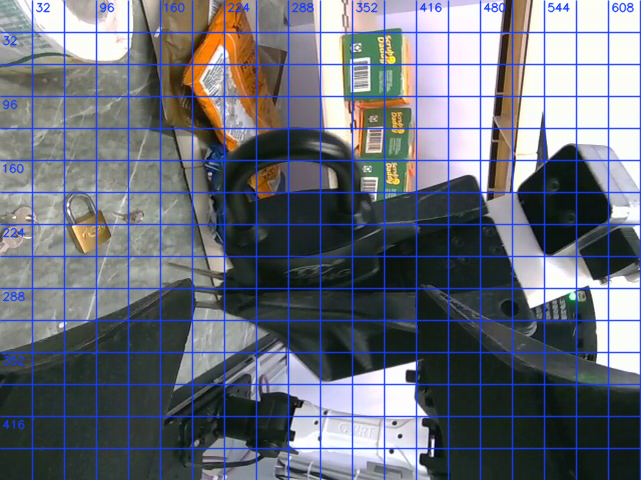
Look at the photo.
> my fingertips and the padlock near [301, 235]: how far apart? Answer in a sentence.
That's about 0.030 m.
